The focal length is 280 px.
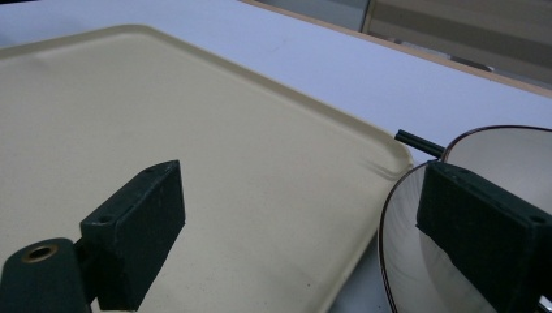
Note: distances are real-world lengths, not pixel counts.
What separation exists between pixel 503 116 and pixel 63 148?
0.39 metres

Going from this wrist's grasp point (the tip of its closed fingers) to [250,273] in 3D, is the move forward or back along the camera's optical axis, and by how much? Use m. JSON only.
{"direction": "forward", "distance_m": 0.027}

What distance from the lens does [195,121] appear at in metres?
0.23

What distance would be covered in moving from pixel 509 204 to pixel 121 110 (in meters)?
0.26

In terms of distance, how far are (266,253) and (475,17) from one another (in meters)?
1.37

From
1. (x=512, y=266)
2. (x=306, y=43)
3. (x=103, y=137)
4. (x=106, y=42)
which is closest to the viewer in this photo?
(x=512, y=266)

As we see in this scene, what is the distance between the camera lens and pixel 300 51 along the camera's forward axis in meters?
0.37

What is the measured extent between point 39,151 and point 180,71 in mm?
149

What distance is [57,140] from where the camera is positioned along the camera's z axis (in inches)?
8.03

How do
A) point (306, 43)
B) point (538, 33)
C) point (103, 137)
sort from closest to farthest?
point (103, 137)
point (306, 43)
point (538, 33)

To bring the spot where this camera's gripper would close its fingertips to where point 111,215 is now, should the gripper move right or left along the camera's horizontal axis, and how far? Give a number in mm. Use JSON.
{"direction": "left", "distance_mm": 44}

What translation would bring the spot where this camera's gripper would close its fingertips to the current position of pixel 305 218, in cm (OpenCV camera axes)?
(0.9, 3.0, 5.5)

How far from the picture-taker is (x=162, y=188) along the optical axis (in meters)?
0.08

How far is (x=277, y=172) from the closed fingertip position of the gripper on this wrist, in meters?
0.08

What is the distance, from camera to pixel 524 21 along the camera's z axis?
3.316 ft

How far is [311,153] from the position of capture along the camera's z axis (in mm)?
212

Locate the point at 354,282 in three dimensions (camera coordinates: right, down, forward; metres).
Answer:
(0.040, 0.064, 0.142)

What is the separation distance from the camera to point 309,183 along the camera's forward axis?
0.619 feet

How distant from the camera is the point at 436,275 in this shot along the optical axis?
0.11 meters

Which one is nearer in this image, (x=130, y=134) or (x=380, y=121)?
(x=130, y=134)

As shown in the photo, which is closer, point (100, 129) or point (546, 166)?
point (546, 166)

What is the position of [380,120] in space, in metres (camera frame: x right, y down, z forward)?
(0.095, -0.032, 0.256)

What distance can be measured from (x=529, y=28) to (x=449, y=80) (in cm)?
103.6

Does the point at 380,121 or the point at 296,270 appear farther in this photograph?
the point at 380,121

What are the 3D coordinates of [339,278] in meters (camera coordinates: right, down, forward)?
(0.030, 0.059, 0.135)

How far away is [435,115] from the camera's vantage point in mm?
272

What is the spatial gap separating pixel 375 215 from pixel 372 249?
22 millimetres
